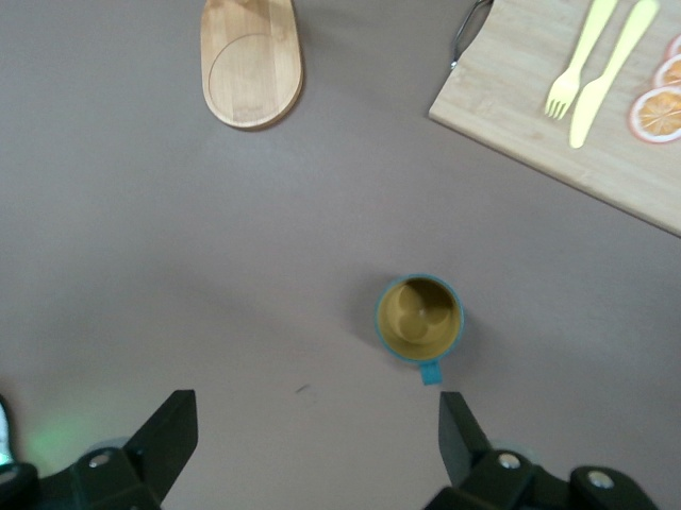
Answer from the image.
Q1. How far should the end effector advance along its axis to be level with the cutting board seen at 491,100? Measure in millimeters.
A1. around 323 millimeters

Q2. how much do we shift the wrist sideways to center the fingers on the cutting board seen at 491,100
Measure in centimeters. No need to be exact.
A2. right: 18 centimeters

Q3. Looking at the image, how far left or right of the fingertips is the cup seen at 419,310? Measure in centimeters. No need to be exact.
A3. right: 10 centimeters

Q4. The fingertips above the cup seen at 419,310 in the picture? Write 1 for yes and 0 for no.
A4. 0

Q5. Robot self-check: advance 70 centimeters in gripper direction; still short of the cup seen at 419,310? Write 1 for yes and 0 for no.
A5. 0

